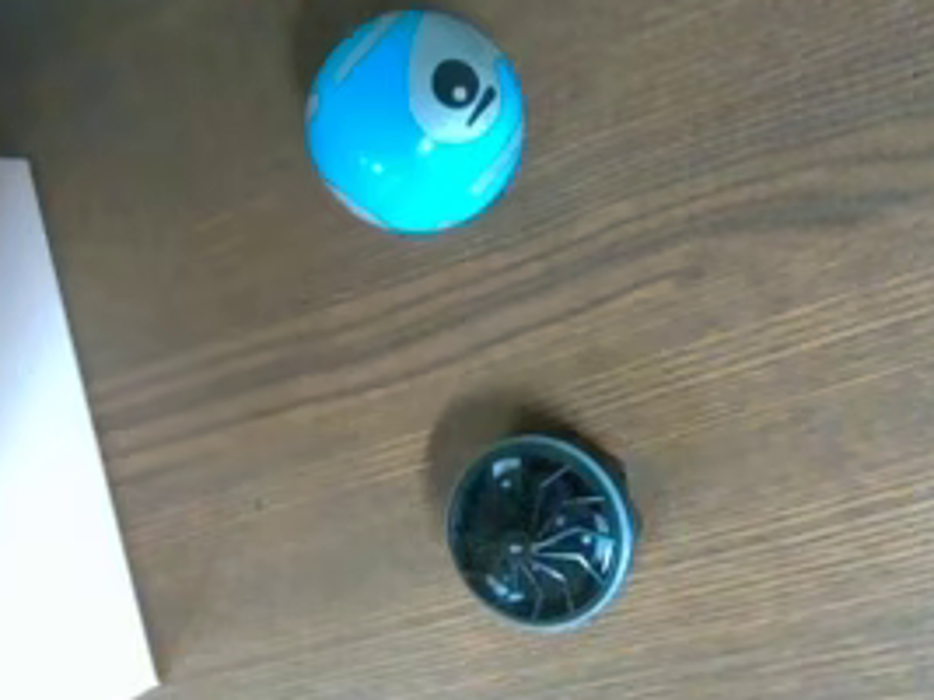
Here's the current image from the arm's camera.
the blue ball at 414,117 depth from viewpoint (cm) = 29
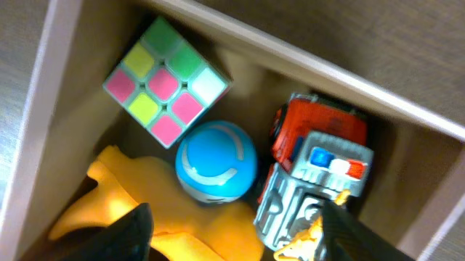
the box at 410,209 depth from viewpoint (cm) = 11
